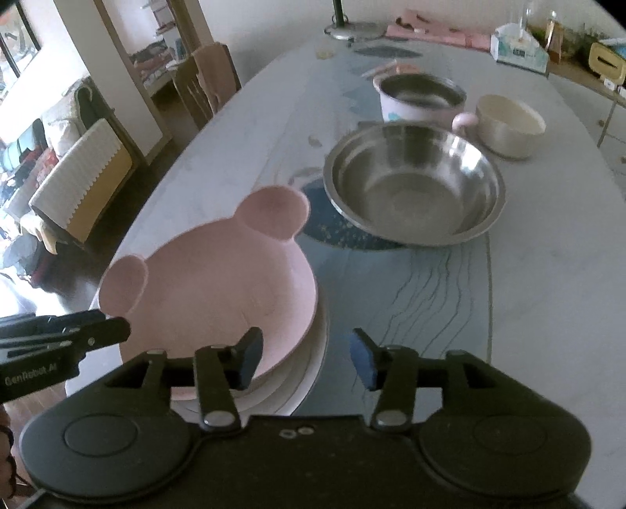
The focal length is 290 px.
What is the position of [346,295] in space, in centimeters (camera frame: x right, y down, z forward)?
(3.7, 2.8, 27.2)

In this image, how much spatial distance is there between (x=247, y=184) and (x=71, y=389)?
1.234 feet

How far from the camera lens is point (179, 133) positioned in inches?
82.39

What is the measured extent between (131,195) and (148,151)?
0.402 m

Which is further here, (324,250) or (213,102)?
(213,102)

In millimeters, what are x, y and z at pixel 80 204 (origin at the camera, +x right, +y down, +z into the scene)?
(-1358, -358, 1325)

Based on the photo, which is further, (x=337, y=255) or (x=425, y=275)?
(x=337, y=255)

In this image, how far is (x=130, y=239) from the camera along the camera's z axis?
37.8cm

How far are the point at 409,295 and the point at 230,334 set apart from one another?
169mm

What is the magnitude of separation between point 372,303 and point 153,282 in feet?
0.721

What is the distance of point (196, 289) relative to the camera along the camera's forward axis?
27.7cm

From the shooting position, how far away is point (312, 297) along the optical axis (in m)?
0.225

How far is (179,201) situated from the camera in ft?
1.308

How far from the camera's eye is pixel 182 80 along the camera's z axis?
818mm

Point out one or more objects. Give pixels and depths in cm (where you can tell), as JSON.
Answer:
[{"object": "steel mixing bowl", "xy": [415, 184], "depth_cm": 32.7}, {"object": "pink-handled metal-lined cup", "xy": [421, 98], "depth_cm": 36.8}, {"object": "white plate", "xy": [313, 364], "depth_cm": 21.0}, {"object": "cream bowl", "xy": [511, 125]}, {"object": "pink bear-shaped plate", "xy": [211, 282], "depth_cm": 27.7}, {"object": "long pale counter", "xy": [548, 274], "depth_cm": 23.4}]

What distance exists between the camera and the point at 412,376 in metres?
0.074

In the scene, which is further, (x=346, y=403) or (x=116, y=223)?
(x=116, y=223)

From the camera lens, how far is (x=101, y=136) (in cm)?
134.7
